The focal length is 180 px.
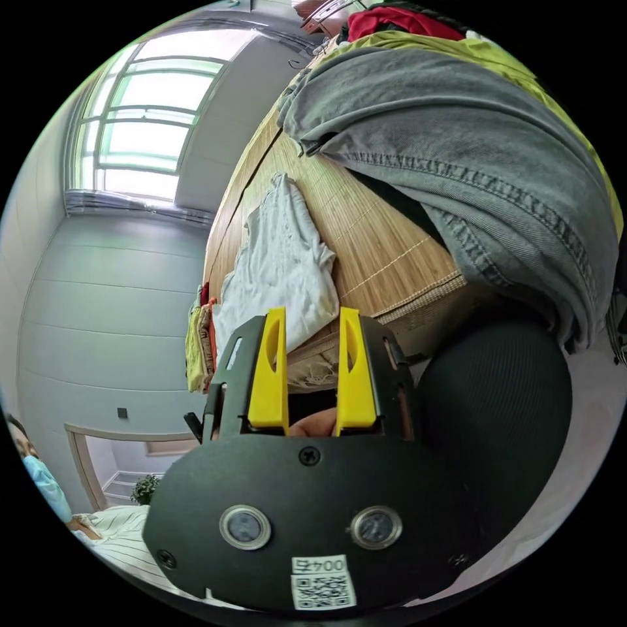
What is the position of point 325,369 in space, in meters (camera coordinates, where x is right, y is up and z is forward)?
(0.014, -0.071, 0.250)

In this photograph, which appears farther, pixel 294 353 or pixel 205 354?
pixel 205 354

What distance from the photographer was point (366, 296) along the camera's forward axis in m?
0.162

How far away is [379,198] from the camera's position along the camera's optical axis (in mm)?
151

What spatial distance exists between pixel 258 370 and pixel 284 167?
1.611 ft

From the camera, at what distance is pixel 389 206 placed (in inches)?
5.63

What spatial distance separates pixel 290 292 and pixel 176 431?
1.970 meters

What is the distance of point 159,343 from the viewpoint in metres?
1.441

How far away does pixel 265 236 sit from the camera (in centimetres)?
34.2

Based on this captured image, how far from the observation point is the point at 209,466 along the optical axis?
0.128ft

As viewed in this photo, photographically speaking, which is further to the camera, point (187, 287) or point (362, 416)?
point (187, 287)

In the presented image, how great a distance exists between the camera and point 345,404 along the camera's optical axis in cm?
6.4

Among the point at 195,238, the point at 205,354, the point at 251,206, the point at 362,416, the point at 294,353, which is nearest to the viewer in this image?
the point at 362,416

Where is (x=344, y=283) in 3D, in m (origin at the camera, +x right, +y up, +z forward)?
(0.030, 0.036, 0.185)

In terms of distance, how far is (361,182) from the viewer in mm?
167

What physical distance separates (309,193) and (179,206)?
2.608 metres

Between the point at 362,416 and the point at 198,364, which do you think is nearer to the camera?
the point at 362,416

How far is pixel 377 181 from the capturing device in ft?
0.481

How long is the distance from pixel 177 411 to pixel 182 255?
1.813 meters

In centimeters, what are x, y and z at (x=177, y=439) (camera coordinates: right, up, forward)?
(-130.9, -114.5, 120.2)

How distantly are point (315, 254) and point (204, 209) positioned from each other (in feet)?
8.554

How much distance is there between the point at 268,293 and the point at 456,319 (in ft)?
0.904

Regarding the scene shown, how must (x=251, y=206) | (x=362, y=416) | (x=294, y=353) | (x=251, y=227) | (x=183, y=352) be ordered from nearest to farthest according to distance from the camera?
(x=362, y=416)
(x=294, y=353)
(x=251, y=227)
(x=251, y=206)
(x=183, y=352)
